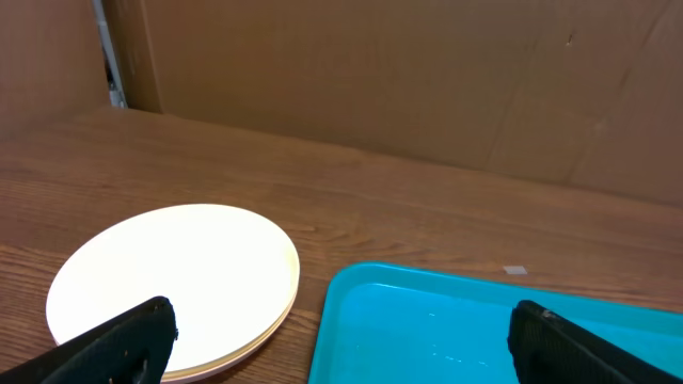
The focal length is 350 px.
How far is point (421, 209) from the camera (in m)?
0.471
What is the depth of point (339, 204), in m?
0.455
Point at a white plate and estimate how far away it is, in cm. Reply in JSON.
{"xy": [205, 255], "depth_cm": 33.5}
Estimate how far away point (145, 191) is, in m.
0.423
